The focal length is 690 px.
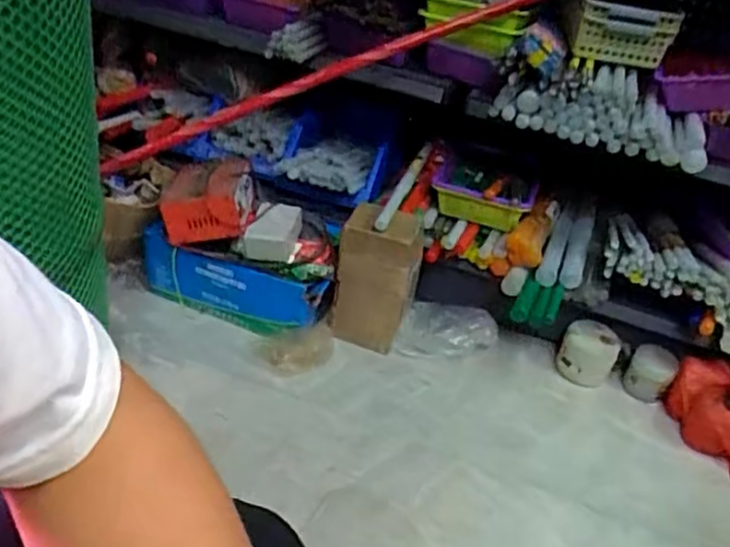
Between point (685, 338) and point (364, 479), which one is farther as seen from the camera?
point (685, 338)

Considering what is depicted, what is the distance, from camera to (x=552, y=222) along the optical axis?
1.270 m

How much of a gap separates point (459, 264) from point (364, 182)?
25.0cm

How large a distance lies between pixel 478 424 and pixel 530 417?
0.097 meters

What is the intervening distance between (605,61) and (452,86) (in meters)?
0.247

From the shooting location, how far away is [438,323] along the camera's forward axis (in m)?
1.362

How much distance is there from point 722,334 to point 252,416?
80.0 centimetres

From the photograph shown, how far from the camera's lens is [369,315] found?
1.268 metres

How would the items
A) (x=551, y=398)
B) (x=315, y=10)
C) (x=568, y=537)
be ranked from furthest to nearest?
(x=551, y=398)
(x=315, y=10)
(x=568, y=537)

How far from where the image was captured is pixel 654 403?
1.247m

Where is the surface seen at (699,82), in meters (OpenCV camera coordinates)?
(0.502, -0.287, 1.026)

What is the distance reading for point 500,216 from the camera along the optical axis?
126.4 cm

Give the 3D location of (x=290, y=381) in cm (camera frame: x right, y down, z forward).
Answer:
(-12.8, 18.7, 119.2)

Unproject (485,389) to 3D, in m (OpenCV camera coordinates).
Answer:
(0.218, 0.211, 1.241)

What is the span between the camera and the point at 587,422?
1.202 m

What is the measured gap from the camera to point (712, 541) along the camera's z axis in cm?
101.3

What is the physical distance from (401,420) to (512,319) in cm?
29.6

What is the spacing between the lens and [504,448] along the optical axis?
113.5cm

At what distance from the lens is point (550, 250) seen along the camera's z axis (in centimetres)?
121.4

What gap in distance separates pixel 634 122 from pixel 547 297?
0.357m

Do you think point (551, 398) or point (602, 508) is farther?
point (551, 398)

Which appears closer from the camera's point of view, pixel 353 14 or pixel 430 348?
pixel 353 14

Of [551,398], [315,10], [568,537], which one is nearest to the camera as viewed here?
[568,537]
